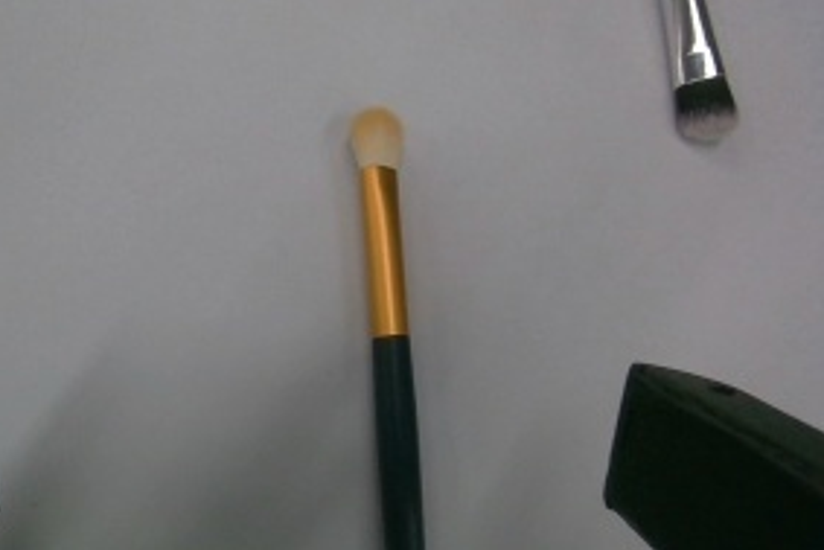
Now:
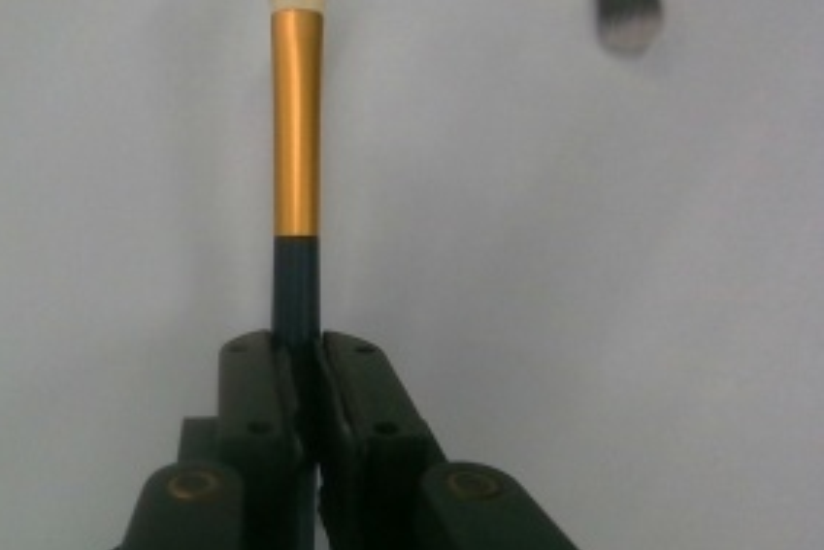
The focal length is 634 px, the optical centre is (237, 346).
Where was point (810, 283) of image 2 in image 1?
out of view
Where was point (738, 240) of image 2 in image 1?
[801, 322]
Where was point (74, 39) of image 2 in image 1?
[208, 71]
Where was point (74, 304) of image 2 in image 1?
[184, 312]
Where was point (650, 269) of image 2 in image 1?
[721, 340]
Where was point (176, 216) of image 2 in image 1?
[288, 241]
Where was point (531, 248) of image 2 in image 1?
[613, 309]
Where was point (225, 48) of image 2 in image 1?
[345, 96]
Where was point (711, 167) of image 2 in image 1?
[776, 253]
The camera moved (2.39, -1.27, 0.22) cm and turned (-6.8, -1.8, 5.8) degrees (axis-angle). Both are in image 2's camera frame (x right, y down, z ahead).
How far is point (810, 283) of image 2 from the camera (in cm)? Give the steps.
Match in image 1: out of view, so can't triangulate
Depth by eye ≈ 13.6 cm
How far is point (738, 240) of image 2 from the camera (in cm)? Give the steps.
Match in image 1: (801, 322)
Lens distortion: small
Corrected for the turn = (801, 322) rotated by (6.8, 1.8, -5.8) degrees = (839, 183)
Disparity in x = 839 - 738 = 101 px
Pixels from centre = 839 - 237 = 602 px
Depth = (focal length * move right - pixels from centre * move ahead) / disparity = (634 * 2.39 - 602 * 0.22) / 101 = (1515.26 - 132.44) / 101 = 1382.82 / 101 = 13.7 cm
